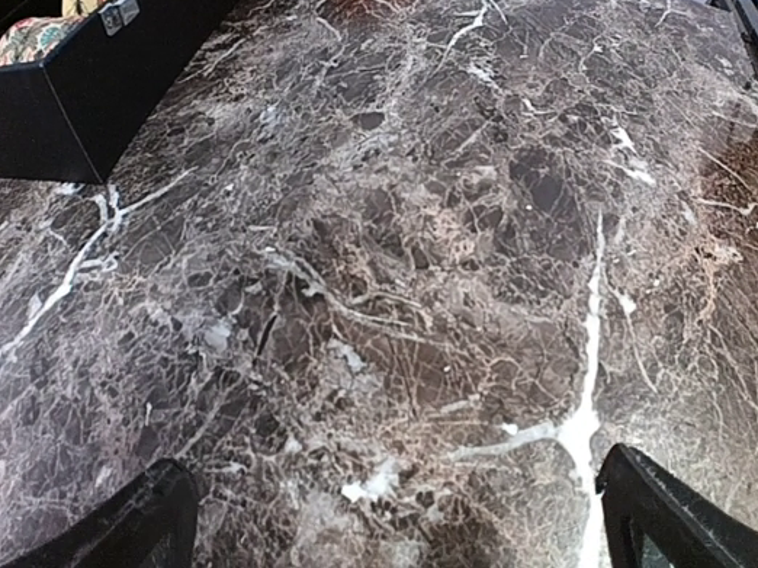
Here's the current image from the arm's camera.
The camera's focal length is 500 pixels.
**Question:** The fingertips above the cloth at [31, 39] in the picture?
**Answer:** no

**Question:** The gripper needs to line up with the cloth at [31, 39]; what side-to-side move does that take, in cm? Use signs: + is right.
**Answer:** -19.5

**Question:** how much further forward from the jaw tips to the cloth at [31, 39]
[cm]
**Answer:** 16.6

